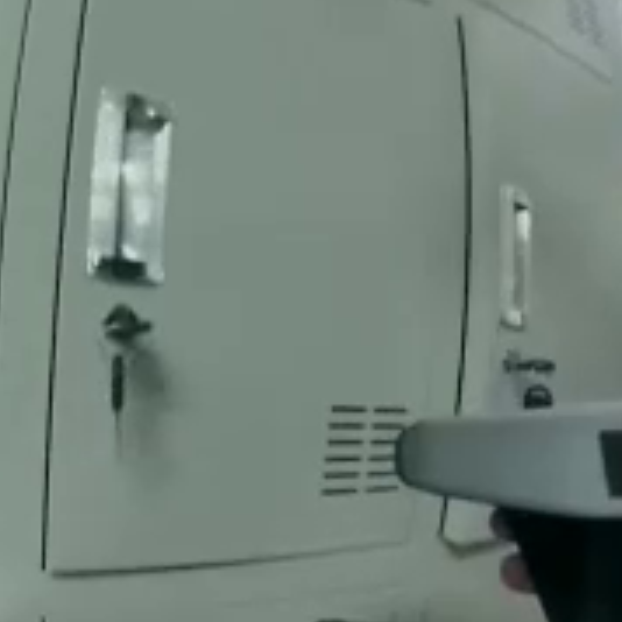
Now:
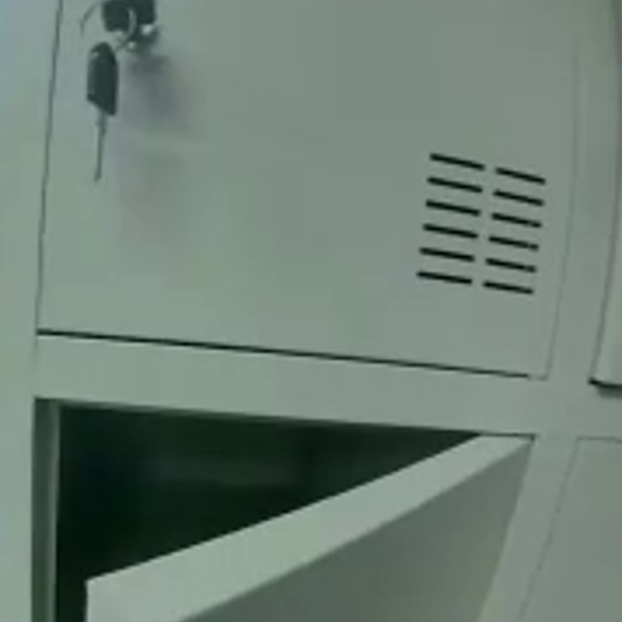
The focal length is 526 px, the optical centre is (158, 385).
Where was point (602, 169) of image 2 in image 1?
[27, 373]
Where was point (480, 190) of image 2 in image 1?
out of view
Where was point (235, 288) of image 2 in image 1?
out of view
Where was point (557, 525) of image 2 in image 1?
out of view
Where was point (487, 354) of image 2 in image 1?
out of view
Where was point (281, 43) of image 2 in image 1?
out of view
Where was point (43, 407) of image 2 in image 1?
out of view
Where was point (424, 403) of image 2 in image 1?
out of view
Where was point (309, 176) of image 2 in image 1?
out of view
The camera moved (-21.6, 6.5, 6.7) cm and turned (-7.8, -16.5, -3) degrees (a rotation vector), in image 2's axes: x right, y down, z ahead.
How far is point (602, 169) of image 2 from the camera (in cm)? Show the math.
Match in image 1: (27, 373)
Lens distortion: too large to triangulate
Depth ≈ 21.5 cm
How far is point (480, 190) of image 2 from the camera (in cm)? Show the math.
Match in image 1: out of view, so can't triangulate
Depth ≈ 22.1 cm
